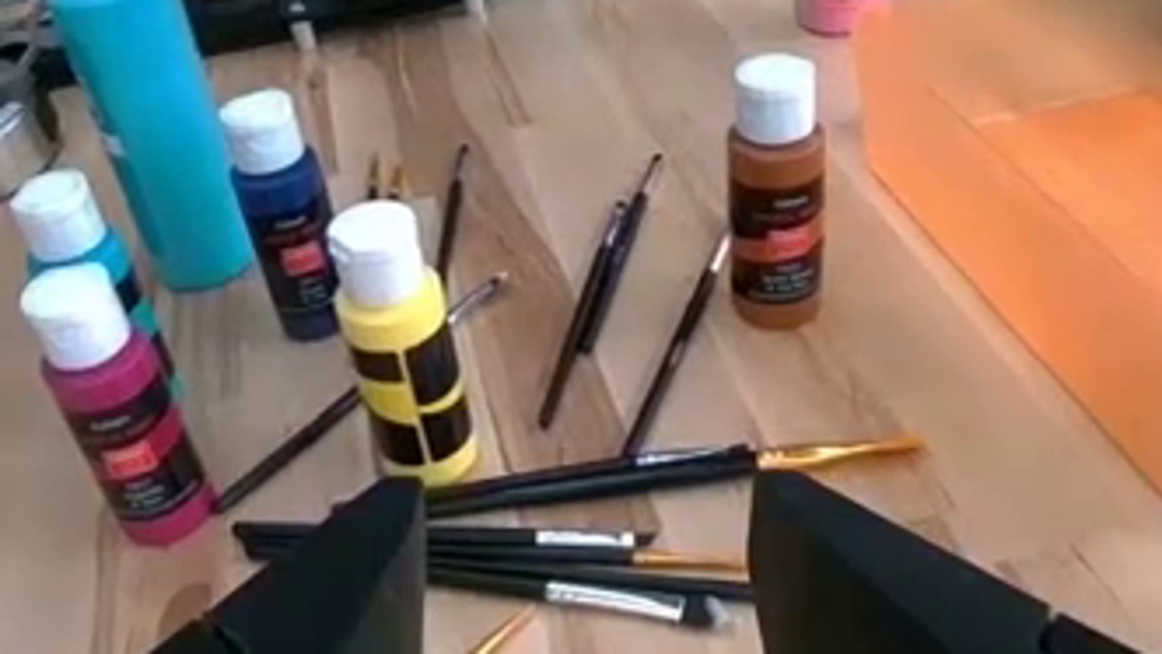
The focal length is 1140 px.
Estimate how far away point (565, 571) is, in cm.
34.9
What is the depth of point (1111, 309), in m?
0.337
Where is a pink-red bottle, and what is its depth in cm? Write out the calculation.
Position in the image: (99, 354)
Edge pixels: (72, 425), (166, 378)
Span in pixels = sqrt((166 - 72)^2 + (425 - 378)^2) = 105 px
Real span: about 3.2 cm
Depth = focal length * real span / span in pixels = 1140 * 3.2 / 105 = 34.7 cm
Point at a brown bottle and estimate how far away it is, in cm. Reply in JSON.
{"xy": [775, 145], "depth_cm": 38.2}
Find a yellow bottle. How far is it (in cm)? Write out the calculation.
Position in the image: (393, 323)
Edge pixels: (352, 357), (450, 332)
Span in pixels = sqrt((450 - 352)^2 + (357 - 332)^2) = 101 px
Real span: about 3.2 cm
Depth = focal length * real span / span in pixels = 1140 * 3.2 / 101 = 36.1 cm
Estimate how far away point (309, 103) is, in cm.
63.5
